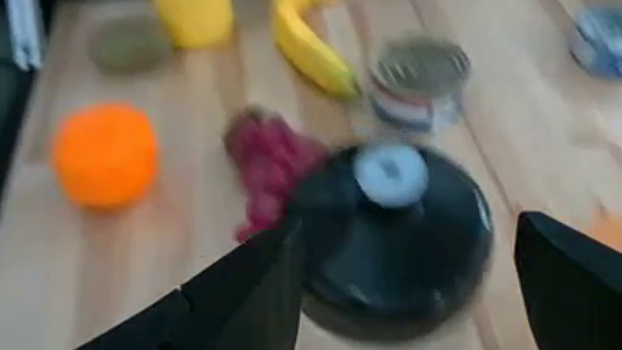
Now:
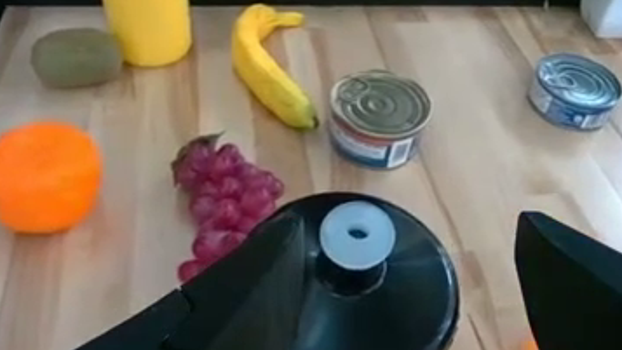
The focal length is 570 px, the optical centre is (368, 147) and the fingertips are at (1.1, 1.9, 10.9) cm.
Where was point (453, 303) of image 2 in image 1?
[487, 235]
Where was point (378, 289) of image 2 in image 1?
[416, 223]
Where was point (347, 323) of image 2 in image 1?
[387, 254]
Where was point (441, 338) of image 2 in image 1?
[476, 268]
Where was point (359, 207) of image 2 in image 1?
[393, 149]
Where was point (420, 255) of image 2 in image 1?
[454, 192]
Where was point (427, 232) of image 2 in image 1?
[461, 173]
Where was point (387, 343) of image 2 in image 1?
[424, 273]
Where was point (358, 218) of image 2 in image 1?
[391, 158]
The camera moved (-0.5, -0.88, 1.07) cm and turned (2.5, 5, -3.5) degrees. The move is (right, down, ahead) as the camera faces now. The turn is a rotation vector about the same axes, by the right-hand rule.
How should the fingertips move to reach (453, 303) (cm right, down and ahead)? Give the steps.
In image 1: (487, 235)
Lens distortion: small
Corrected for the turn = (487, 235) rotated by (-2.5, -5, 3.5) degrees = (430, 265)
Disparity in y = 265 - 303 = -38 px
Pixels from centre = 265 - 147 = 118 px
Depth = (focal length * move down - pixels from centre * move ahead) / disparity = (570 * (-0.88) - 118 * 1.07) / (-38) = (-501.6 - 126.26) / (-38) = -627.86 / (-38) = 16.5 cm
Right of the camera = (x - centre x) * depth / focal length = (453 - 368) * 16.5 / 570 = 2.5 cm
Down from the camera = (y - centre y) * depth / focal length = (303 - 147) * 16.5 / 570 = 4.5 cm
From the fingertips = (right, down, depth) - fingertips = (2.5, 4.5, 16.5) - (1.1, 1.9, 10.9) = (1.4, 2.6, 5.6) cm
Between the fingers? no
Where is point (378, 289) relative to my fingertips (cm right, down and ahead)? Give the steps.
In image 1: (416, 223)
Lens distortion: small
Corrected for the turn = (416, 223) rotated by (-2.5, -5, 3.5) degrees = (361, 249)
Disparity in y = 249 - 289 = -40 px
Pixels from centre = 249 - 147 = 102 px
Depth = (focal length * move down - pixels from centre * move ahead) / disparity = (570 * (-0.88) - 102 * 1.07) / (-40) = (-501.6 - 109.14) / (-40) = -610.74 / (-40) = 15.3 cm
Right of the camera = (x - centre x) * depth / focal length = (378 - 368) * 15.3 / 570 = 0.3 cm
Down from the camera = (y - centre y) * depth / focal length = (289 - 147) * 15.3 / 570 = 3.8 cm
From the fingertips = (right, down, depth) - fingertips = (0.3, 3.8, 15.3) - (1.1, 1.9, 10.9) = (-0.8, 1.9, 4.4) cm
Between the fingers? no
